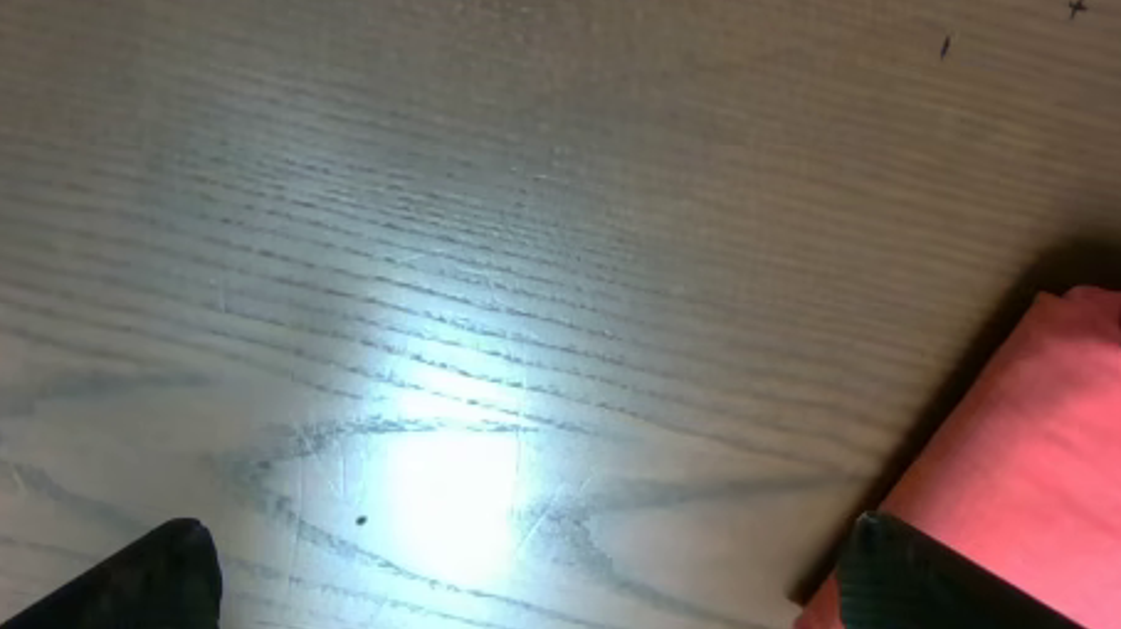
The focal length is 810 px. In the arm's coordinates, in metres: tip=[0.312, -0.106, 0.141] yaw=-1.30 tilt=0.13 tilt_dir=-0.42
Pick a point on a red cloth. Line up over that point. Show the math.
Red cloth: at (1109, 479)
Where the gripper would land: (487, 207)
Offset right in the image ≈ 0.196 m
Offset up in the image ≈ -0.083 m
Image right, in the arm's axes = (cos(yaw), sin(yaw)) = (cos(-1.30), sin(-1.30)) = (0.267, -0.964)
Image up, in the arm's axes = (-sin(yaw), cos(yaw)) = (0.964, 0.267)
Move = offset right · image right + offset up · image up = 0.196 · (0.267, -0.964) + (-0.083) · (0.964, 0.267) = (-0.028, -0.211) m
Target = tip + move = (0.312, -0.106) + (-0.028, -0.211) = (0.284, -0.317) m
Length of the move = √((-0.028)² + (-0.211)²) = 0.213 m
Lined up before the move (within 0.02 m)? 0.213 ≥ 0.02, so no
